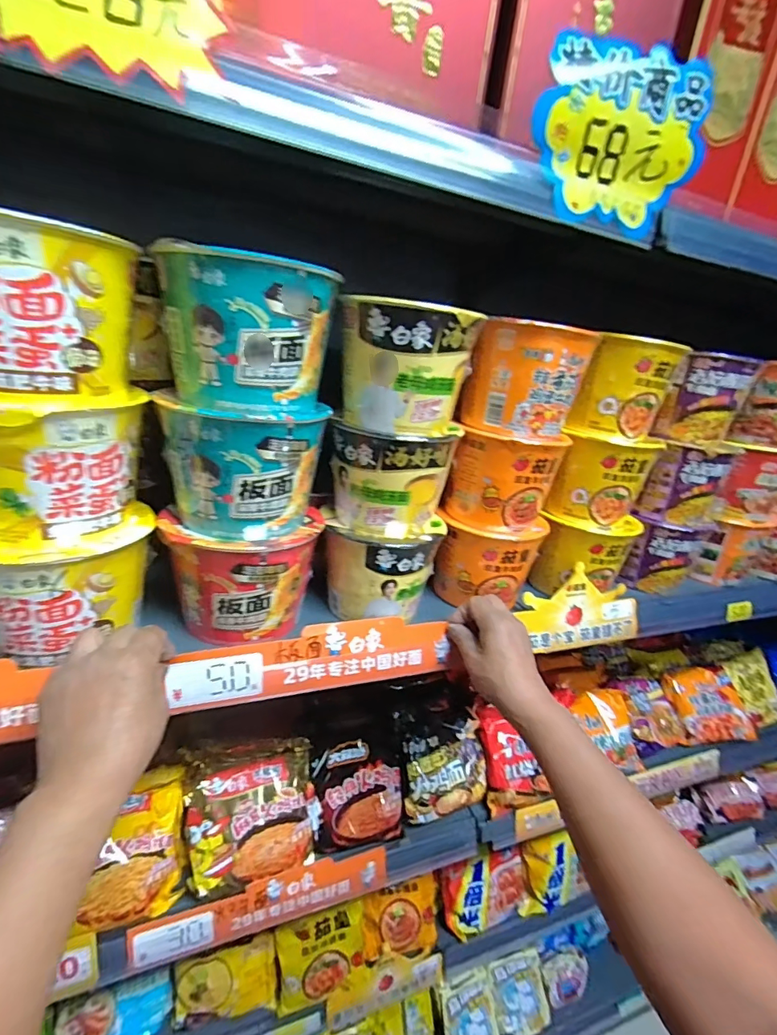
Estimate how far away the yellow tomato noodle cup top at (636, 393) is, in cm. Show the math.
Opposite edges: (648, 338), (608, 434)
Actual size ≈ 11.6 cm
Size in the image = sqrt((648 - 608)^2 + (434 - 338)^2) = 104 px
Focal length ≈ 470 px
Distance from the camera = focal length * actual size / size in the image = 470 * 11.6 / 104 = 52.4 cm
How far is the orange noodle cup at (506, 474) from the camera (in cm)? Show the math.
Opposite edges: (444, 512), (568, 438)
Actual size ≈ 16.2 cm
Size in the image = sqrt((568 - 444)^2 + (512 - 438)^2) = 144 px
Distance from the camera = focal length * actual size / size in the image = 470 * 16.2 / 144 = 52.9 cm
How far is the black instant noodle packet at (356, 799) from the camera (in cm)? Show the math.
Opposite edges: (357, 735), (357, 848)
Actual size ≈ 15.5 cm
Size in the image = 848 - 735 = 113 px
Distance from the camera = focal length * actual size / size in the image = 470 * 15.5 / 113 = 64.5 cm
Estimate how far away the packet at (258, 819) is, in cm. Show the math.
Opposite edges: (226, 743), (226, 896)
Actual size ≈ 18.9 cm
Size in the image = 896 - 743 = 153 px
Distance from the camera = focal length * actual size / size in the image = 470 * 18.9 / 153 = 58.1 cm
